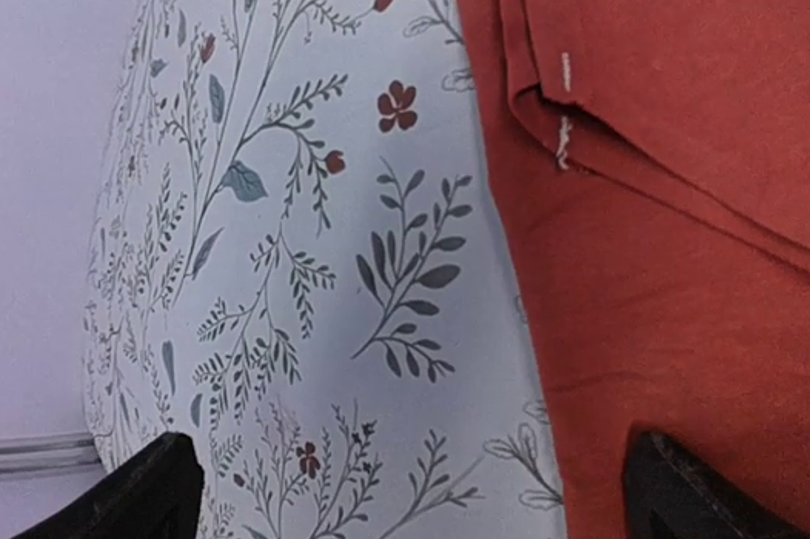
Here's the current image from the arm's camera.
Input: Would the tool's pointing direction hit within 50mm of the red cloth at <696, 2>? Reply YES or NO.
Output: NO
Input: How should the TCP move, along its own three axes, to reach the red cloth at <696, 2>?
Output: right by 59mm / up by 85mm / forward by 41mm
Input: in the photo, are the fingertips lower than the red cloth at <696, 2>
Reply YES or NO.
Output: YES
